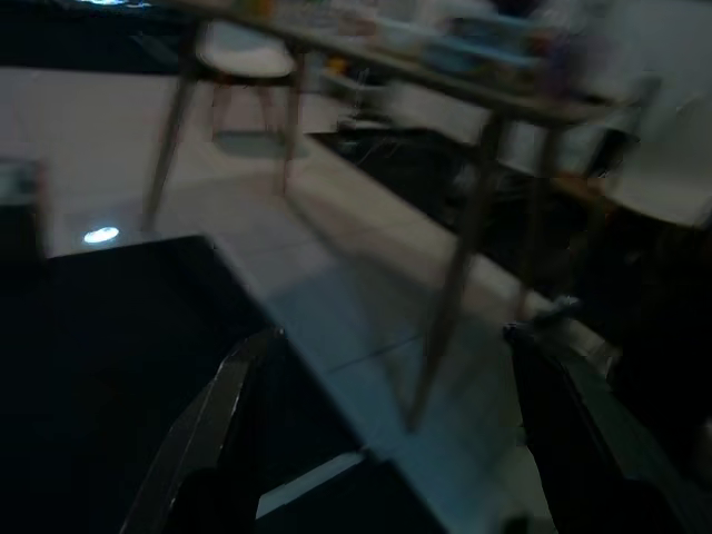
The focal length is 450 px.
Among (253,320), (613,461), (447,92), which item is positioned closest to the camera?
(613,461)

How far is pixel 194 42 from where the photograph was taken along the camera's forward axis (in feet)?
3.018

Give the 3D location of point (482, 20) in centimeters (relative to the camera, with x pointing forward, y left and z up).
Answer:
(55.2, -15.4, 29.7)

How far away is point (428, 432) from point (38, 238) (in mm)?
876

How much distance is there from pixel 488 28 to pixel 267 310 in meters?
0.687

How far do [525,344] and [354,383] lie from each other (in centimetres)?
81.4

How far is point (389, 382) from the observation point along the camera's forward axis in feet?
2.963

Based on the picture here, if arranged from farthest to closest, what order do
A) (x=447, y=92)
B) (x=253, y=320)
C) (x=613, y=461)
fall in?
(x=253, y=320), (x=447, y=92), (x=613, y=461)

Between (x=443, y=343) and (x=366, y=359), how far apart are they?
242 mm

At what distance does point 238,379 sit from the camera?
0.266 ft

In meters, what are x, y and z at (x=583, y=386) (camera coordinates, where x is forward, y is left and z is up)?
(0.080, -0.040, -0.022)

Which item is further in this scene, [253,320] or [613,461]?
[253,320]

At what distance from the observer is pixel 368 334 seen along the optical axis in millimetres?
1002

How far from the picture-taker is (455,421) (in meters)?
0.856

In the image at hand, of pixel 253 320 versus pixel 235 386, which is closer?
pixel 235 386

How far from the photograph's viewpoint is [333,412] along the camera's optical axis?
0.805 meters

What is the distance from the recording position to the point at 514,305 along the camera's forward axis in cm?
121.5

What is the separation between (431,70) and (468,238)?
25.5cm

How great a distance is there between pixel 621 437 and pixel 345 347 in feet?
2.951

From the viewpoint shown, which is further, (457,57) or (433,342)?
(433,342)

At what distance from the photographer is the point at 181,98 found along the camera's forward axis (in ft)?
3.229

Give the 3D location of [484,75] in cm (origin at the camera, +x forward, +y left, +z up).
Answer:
(56.3, -16.0, 23.4)

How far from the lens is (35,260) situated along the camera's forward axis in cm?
95.0
